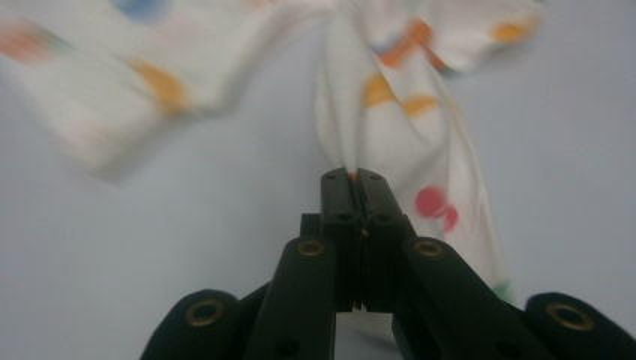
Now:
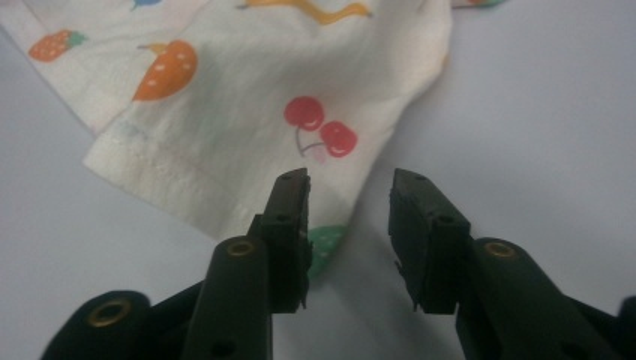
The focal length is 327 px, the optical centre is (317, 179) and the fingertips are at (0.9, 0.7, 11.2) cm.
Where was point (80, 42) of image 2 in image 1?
[67, 51]
